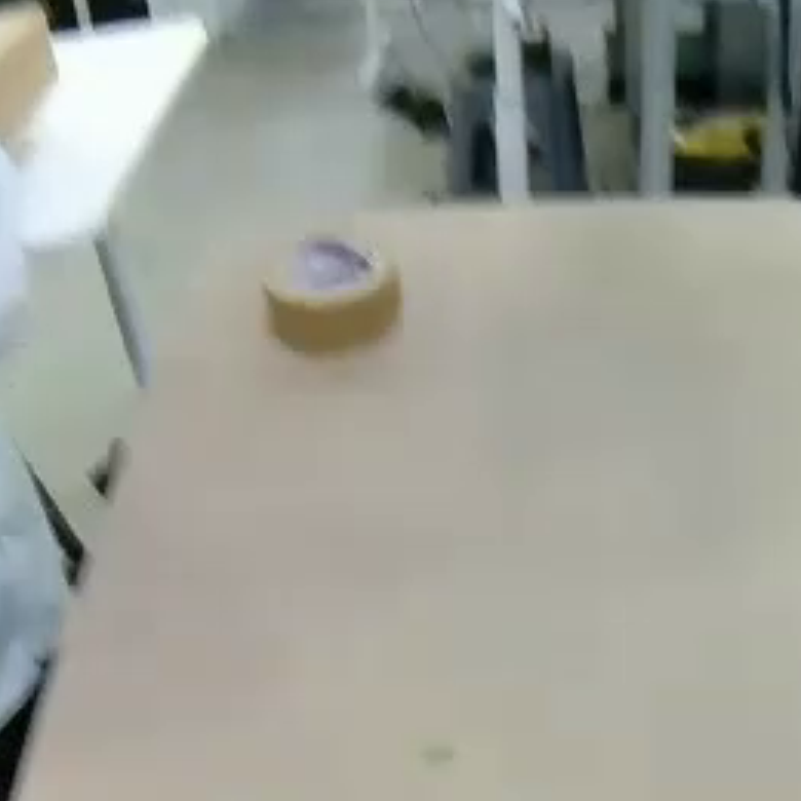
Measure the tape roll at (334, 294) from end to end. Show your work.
True span ≈ 10.0 cm
Opposite edges: (269, 295), (398, 295)
Span in the image = 398 − 269 = 129 px
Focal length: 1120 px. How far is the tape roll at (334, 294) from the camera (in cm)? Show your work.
Depth = focal length × true span / span in the image = 1120 × 10.0 / 129 = 86.8 cm
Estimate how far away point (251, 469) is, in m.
0.770
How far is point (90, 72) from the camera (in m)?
1.359
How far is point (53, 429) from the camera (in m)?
2.219
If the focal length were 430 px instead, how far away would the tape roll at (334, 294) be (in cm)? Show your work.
Depth = focal length × true span / span in the image = 430 × 10.0 / 129 = 33.3 cm
